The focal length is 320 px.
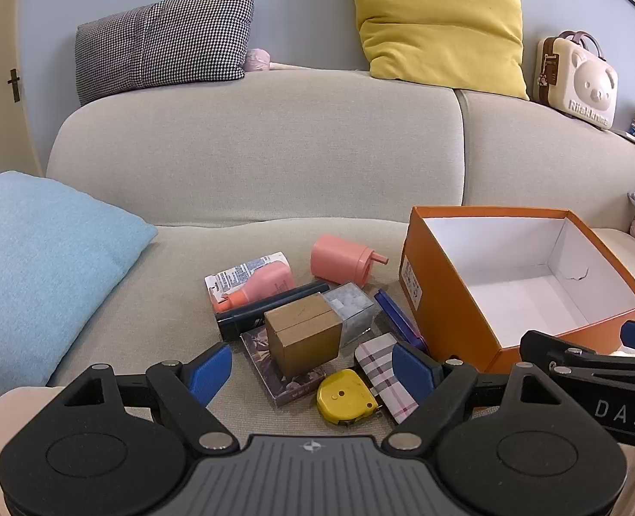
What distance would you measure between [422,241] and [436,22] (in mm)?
505

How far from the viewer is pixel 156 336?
36.7 cm

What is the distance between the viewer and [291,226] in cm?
56.9

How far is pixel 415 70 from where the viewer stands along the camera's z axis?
0.544 m

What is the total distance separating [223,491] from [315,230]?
0.522 metres

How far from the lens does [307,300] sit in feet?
0.985

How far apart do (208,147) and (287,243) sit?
0.761 ft

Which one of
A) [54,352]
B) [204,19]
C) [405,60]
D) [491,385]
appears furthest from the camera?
[405,60]

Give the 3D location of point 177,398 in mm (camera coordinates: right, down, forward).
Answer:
(-37, 37, 76)

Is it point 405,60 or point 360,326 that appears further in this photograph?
point 405,60

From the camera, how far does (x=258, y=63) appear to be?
560mm

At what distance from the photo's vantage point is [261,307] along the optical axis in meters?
0.332

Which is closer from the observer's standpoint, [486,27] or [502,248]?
[502,248]

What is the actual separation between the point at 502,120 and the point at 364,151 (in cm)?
31.4

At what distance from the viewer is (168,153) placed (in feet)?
1.771

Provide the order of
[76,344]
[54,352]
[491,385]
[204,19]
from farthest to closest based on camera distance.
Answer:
[204,19] > [76,344] > [54,352] > [491,385]

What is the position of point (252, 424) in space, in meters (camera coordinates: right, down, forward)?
(-0.063, 0.159, 0.280)

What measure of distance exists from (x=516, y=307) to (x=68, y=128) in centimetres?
86.6

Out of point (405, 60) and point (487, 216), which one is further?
point (405, 60)

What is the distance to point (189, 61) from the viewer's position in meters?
0.482

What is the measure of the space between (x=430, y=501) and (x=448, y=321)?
27.7cm

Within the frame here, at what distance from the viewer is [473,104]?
0.557 metres

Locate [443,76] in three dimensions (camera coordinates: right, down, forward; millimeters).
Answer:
(252, -369, 550)
